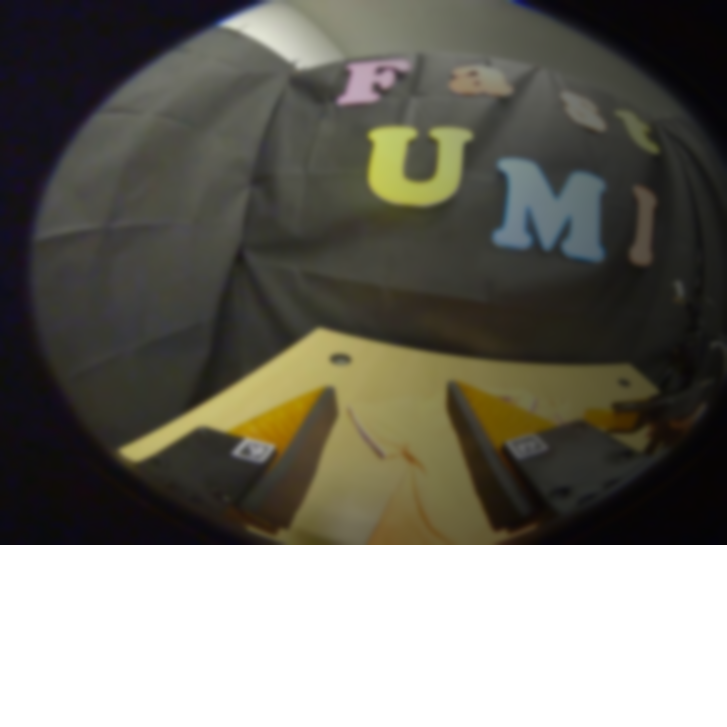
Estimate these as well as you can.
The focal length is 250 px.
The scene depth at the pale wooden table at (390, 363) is 59.4 cm.
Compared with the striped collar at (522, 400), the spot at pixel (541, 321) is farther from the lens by 18.2 cm.
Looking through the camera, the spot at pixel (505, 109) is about 57.1 cm away.
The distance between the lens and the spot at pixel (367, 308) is 76.2 cm.
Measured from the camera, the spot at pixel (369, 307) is 76.0 cm away.
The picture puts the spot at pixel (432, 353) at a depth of 66.1 cm.
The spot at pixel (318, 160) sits 80.2 cm from the camera.
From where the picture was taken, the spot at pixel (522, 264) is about 58.4 cm away.
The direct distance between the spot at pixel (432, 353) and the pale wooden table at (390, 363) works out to 14.9 cm.
